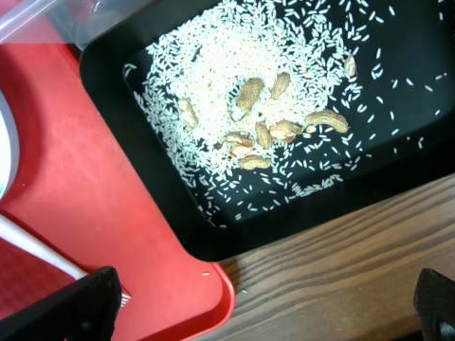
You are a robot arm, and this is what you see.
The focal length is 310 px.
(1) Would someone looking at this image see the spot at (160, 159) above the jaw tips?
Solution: Yes.
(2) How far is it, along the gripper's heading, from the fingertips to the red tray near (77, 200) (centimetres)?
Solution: Approx. 17.6 centimetres.
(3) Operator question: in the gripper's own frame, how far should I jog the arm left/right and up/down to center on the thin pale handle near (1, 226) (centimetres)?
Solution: It's 25.7 centimetres to the left and 10.1 centimetres down.
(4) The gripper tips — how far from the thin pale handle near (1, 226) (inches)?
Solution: Looks like 12.8 inches.
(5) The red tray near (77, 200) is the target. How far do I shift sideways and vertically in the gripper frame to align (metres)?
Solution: In the gripper's own frame, pointing the fingers straight at the red tray near (77, 200) calls for a shift of 0.179 metres to the left and 0.074 metres down.
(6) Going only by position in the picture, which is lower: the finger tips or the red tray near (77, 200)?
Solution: In the picture, the finger tips appear lower than the red tray near (77, 200).
